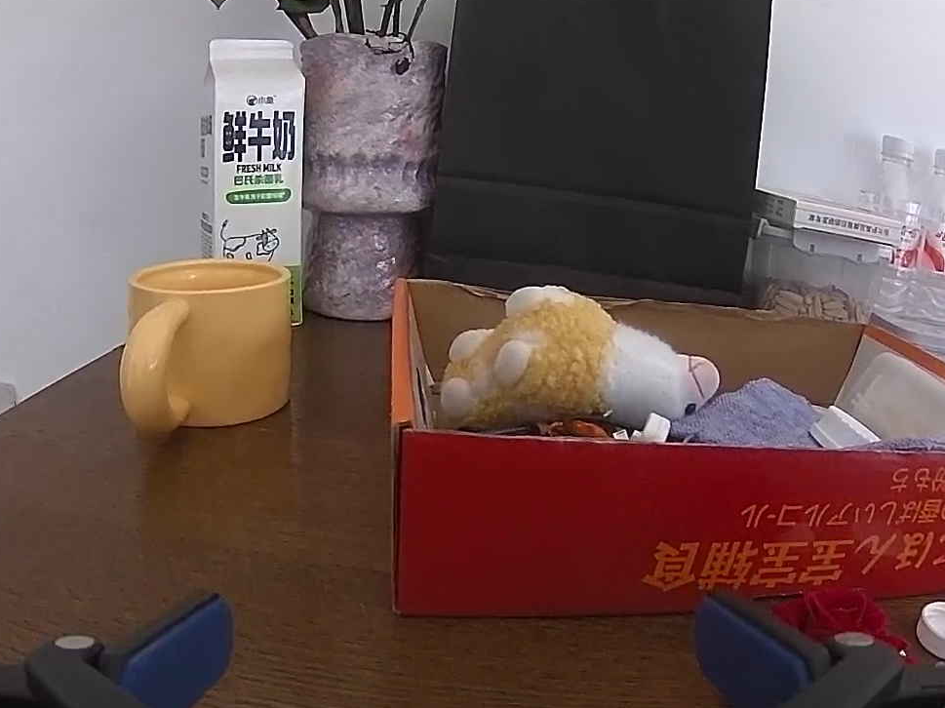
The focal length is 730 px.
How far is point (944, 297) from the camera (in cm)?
58.1
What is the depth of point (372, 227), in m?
0.584
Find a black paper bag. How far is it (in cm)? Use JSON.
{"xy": [607, 90], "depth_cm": 52.0}
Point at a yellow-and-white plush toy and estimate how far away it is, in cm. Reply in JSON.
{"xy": [558, 359], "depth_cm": 31.6}
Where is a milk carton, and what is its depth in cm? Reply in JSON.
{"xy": [255, 116], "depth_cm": 50.3}
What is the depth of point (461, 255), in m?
0.580
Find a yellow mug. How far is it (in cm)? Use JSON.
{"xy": [206, 354], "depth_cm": 36.2}
